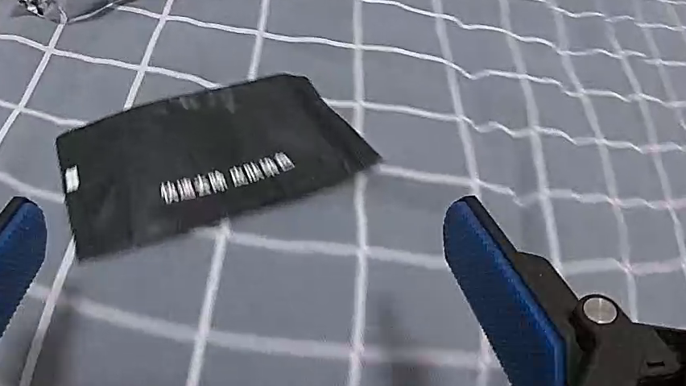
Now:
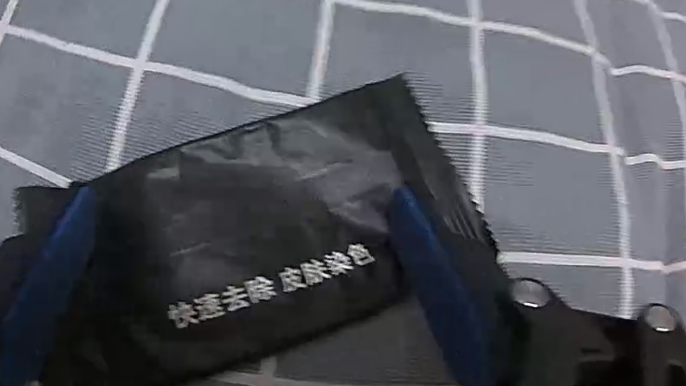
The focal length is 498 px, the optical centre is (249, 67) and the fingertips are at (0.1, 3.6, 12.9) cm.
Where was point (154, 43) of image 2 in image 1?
[149, 59]
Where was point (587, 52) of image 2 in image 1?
[443, 62]
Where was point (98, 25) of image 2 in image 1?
[114, 49]
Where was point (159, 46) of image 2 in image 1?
[153, 60]
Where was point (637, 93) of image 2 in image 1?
[490, 87]
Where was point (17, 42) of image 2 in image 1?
[60, 58]
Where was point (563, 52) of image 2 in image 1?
[425, 62]
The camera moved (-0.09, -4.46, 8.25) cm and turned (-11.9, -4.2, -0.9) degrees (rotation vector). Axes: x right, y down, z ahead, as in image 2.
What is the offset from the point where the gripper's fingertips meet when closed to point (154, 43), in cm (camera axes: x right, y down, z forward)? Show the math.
Same point in image 1: (149, 59)
Lens distortion: small
Without the rotation = (149, 59) rotated by (11.9, 4.2, 0.9) degrees = (186, -47)
Disparity in y = -47 - 43 = -90 px
Pixels from centre = -47 - 67 = -114 px
Depth = (focal length * move down - pixels from centre * move ahead) / disparity = (498 * (-4.46) - (-114) * 8.25) / (-90) = (-2221.08 - (-940.5)) / (-90) = -1280.58 / (-90) = 14.2 cm
Right of the camera = (x - centre x) * depth / focal length = (154 - 249) * 14.2 / 498 = -2.7 cm
Down from the camera = (y - centre y) * depth / focal length = (43 - 67) * 14.2 / 498 = -0.7 cm
From the fingertips = (right, down, depth) - fingertips = (-2.7, -0.7, 14.2) - (0.1, 3.6, 12.9) = (-2.8, -4.3, 1.3) cm
Between the fingers? no
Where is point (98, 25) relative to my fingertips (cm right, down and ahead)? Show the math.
Same point in image 1: (114, 49)
Lens distortion: small
Without the rotation = (114, 49) rotated by (11.9, 4.2, 0.9) degrees = (150, -58)
Disparity in y = -58 - 25 = -83 px
Pixels from centre = -58 - 67 = -125 px
Depth = (focal length * move down - pixels from centre * move ahead) / disparity = (498 * (-4.46) - (-125) * 8.25) / (-83) = (-2221.08 - (-1031.25)) / (-83) = -1189.83 / (-83) = 14.3 cm
Right of the camera ~ -4.5 cm
Down from the camera ~ -1.3 cm
From the fingertips = (right, down, depth) - fingertips = (-4.5, -1.3, 14.3) - (0.1, 3.6, 12.9) = (-4.6, -4.9, 1.4) cm
Between the fingers? no
